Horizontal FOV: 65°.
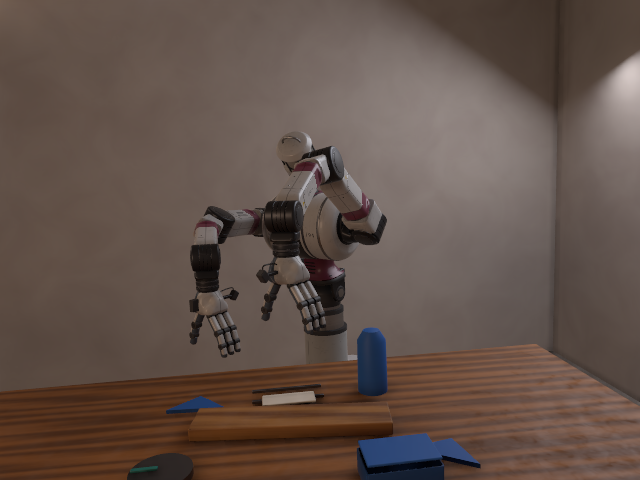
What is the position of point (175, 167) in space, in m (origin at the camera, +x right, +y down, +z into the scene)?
(-0.898, -0.450, 3.106)

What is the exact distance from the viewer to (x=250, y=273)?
10.662ft

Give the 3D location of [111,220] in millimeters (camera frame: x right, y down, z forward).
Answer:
(-1292, -121, 3097)

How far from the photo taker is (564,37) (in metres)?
3.257

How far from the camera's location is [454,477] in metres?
0.914

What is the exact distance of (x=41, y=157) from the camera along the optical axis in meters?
3.000

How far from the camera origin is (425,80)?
323.5 centimetres

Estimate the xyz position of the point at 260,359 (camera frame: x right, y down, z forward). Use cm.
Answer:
(-39.7, 79.6, 333.2)

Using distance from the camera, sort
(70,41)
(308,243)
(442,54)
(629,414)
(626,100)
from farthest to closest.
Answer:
(442,54) → (70,41) → (626,100) → (308,243) → (629,414)

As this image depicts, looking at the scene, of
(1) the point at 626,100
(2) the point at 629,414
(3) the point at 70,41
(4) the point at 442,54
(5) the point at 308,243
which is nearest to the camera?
(2) the point at 629,414

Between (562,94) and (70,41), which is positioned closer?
(70,41)

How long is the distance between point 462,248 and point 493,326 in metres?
0.612

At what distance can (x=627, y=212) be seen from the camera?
2794 millimetres

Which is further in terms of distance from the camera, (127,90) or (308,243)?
(127,90)

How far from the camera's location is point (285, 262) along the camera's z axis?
1.082 m

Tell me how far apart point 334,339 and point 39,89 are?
2.404 m

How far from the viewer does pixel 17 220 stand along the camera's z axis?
3.028m

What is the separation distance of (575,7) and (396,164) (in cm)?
146.7

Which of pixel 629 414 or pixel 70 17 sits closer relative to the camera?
pixel 629 414

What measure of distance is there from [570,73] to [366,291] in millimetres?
1929

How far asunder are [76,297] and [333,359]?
6.723 ft

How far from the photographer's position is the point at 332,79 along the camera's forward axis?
3.159m

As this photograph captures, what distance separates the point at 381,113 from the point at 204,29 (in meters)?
1.204
